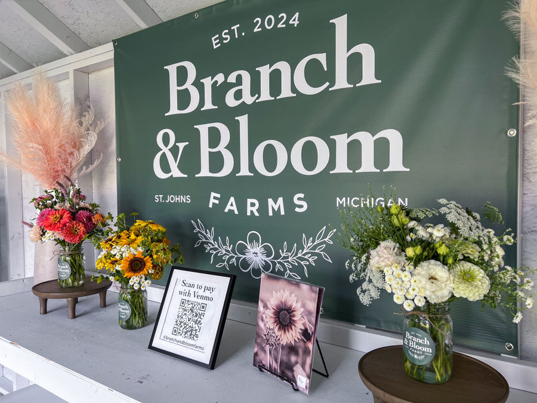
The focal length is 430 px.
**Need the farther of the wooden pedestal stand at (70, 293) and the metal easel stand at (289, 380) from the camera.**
the wooden pedestal stand

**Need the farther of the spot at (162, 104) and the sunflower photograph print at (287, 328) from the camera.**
the spot at (162, 104)

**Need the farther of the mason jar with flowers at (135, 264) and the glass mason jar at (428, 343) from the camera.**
the mason jar with flowers

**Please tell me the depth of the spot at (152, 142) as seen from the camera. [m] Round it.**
~1.51 m

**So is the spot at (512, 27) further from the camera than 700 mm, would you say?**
yes

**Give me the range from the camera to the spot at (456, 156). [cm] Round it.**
~102 cm

